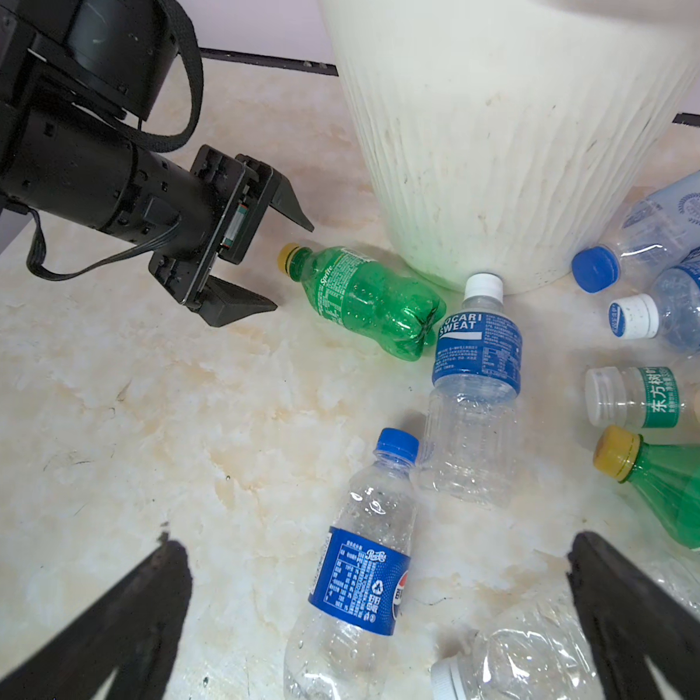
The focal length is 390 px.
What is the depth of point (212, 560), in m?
0.303
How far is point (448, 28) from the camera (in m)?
0.165
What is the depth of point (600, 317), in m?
0.332
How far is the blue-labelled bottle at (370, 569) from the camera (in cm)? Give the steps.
Physical size ≈ 5.3 cm
Edge pixels: (322, 559), (406, 577)
Apparent size = √((406 - 322)² + (577 - 559)²) = 86 px
Depth = focal length × physical size / apparent size = 390 × 5.3 / 86 = 24.0 cm
